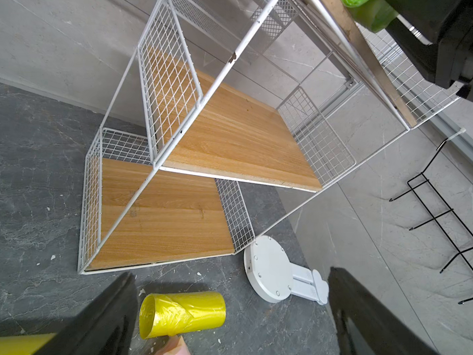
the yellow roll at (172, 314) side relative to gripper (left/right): left
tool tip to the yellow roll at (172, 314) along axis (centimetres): 12.9
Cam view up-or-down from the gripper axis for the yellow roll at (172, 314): down
